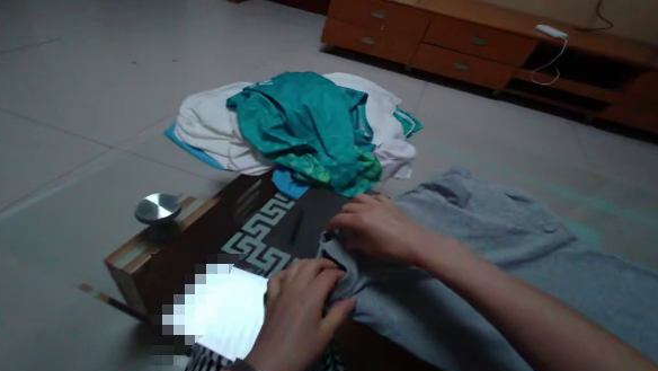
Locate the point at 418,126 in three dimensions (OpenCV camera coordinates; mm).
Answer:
(190, -161, 720)

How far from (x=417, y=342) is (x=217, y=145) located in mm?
430

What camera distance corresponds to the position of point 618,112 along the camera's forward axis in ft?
5.144

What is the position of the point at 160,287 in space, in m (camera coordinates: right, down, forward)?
(-0.261, 0.201, 0.656)

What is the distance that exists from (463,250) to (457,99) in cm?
158.3

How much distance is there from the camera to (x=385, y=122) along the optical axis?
63.5 centimetres

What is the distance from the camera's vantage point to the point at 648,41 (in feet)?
4.784

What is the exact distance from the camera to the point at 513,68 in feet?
4.971

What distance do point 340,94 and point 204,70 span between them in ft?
4.207

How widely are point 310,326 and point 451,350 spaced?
162mm

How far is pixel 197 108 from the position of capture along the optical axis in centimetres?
62.2

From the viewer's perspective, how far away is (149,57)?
1581mm

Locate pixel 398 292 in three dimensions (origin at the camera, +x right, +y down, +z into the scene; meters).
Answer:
(0.082, 0.157, 0.460)

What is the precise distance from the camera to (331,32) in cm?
161.9

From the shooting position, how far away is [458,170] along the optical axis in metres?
0.601

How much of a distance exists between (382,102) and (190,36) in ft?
5.369

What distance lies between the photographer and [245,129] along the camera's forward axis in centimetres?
56.0
